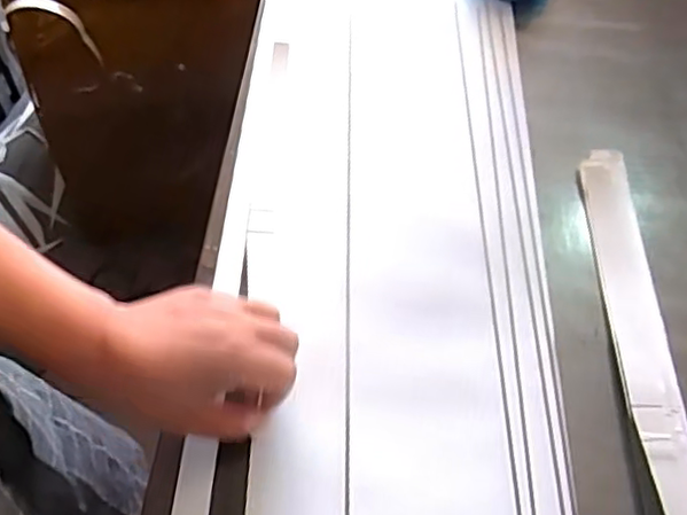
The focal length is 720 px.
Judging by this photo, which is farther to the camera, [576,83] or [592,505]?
[576,83]

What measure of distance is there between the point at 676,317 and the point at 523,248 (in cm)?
11.5

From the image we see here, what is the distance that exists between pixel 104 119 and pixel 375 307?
2.700ft

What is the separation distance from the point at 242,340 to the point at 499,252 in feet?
0.708

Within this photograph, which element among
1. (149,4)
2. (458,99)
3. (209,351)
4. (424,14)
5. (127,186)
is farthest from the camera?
(127,186)

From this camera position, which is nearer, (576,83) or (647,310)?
(647,310)

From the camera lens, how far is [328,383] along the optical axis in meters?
0.482

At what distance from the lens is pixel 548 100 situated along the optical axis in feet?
2.088

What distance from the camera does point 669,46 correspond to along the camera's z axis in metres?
0.662

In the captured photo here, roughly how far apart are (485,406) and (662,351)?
13.0cm

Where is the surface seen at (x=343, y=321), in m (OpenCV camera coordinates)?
(0.000, 0.045, 0.507)

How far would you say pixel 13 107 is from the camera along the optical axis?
164.4 cm

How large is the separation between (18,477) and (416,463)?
9.12 inches

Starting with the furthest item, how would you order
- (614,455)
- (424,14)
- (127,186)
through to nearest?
(127,186) > (424,14) > (614,455)

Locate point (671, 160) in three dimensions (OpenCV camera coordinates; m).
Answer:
(0.269, -0.081, 0.601)

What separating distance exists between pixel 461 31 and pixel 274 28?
171mm

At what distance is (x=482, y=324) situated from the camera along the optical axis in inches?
19.91

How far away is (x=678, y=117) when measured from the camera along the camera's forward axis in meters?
0.624

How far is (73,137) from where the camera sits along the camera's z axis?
120.9cm

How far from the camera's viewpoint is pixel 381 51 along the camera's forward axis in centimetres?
65.4

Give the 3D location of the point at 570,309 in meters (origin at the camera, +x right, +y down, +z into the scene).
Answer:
(0.159, 0.036, 0.514)

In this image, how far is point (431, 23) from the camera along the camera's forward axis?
66.4cm

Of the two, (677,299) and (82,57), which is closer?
(677,299)
